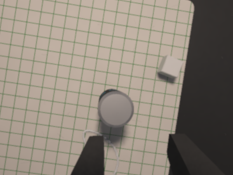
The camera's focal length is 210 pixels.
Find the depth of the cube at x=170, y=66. 409 millimeters.
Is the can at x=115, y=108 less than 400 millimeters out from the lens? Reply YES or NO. YES.
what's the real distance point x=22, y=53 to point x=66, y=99 130 millimeters.
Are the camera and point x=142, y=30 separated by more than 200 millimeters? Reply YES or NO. YES.
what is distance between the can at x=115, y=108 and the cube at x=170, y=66 165 millimeters.
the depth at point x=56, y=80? 427 millimeters.
